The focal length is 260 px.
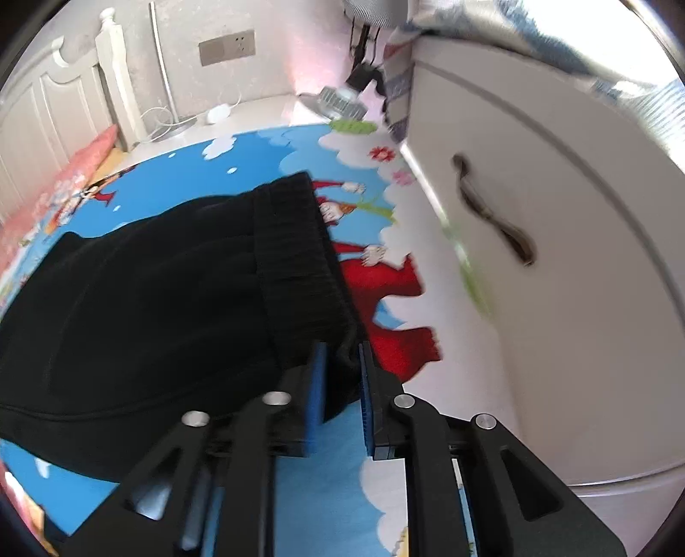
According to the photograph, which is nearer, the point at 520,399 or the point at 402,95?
the point at 520,399

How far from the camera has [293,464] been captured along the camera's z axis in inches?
5.09

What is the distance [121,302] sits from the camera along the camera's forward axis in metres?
0.148

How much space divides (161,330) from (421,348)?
0.177 metres

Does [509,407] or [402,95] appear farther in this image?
[402,95]

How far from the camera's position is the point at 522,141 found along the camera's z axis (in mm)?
115

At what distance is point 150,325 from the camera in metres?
0.141

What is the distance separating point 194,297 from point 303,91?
0.793 metres

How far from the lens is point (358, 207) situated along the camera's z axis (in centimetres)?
25.9

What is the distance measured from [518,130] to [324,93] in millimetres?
476

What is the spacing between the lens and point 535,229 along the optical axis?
12.4 centimetres

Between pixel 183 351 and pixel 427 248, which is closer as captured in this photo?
pixel 183 351

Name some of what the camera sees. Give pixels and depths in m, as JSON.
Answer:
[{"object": "cartoon-print play mat", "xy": [266, 145], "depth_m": 0.349}, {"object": "black pants", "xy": [171, 291], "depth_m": 0.151}]

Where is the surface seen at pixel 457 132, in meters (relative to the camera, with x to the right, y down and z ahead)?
(0.100, -0.135, 0.191)

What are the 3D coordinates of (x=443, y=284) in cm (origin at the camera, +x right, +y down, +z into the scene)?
(8.0, 0.0, 20.5)

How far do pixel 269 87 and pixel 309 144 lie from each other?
526mm

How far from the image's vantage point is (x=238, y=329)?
5.55 inches

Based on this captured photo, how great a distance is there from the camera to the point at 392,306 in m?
0.194
